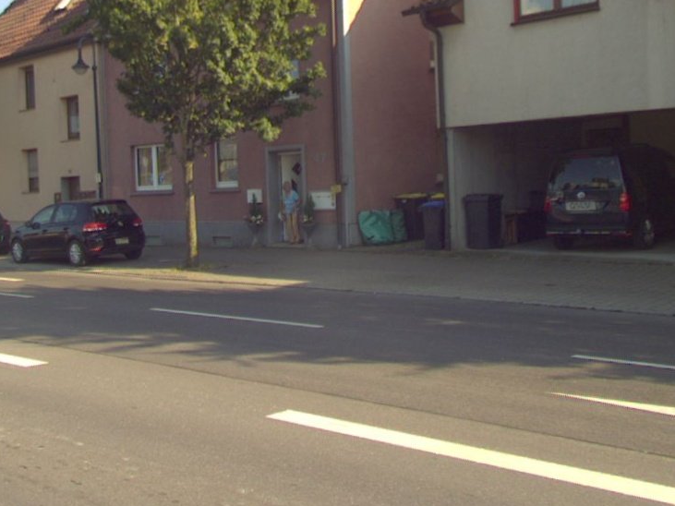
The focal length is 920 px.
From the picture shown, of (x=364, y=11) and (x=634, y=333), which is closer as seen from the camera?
(x=634, y=333)

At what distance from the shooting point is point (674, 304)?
12.2 meters

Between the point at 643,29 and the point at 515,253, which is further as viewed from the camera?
the point at 515,253

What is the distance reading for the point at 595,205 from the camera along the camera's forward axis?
1690cm

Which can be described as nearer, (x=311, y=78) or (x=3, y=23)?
(x=311, y=78)

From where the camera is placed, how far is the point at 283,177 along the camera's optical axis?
22052 millimetres

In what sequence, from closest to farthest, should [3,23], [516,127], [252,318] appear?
1. [252,318]
2. [516,127]
3. [3,23]

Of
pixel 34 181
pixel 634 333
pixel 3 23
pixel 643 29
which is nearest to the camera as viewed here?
pixel 634 333

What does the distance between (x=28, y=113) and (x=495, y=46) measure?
55.6 ft

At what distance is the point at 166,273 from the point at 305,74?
15.7 ft

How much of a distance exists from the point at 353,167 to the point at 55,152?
459 inches

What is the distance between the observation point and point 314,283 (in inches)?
618

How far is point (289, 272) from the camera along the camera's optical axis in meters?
17.6

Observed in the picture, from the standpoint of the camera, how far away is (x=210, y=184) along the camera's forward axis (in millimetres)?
23358

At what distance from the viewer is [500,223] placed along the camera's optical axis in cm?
1903

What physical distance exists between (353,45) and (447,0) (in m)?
3.21

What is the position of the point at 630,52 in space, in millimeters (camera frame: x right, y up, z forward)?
(4825, 3275, 15849)

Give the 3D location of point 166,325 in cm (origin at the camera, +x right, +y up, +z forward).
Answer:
(-205, -84, 1088)

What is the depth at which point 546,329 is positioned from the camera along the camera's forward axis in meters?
10.5

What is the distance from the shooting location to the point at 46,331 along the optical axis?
10.5 meters

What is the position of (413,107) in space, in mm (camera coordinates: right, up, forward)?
(1769, 3372, 22139)

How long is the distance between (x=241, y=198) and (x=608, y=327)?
43.5ft

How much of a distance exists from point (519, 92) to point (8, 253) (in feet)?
42.1
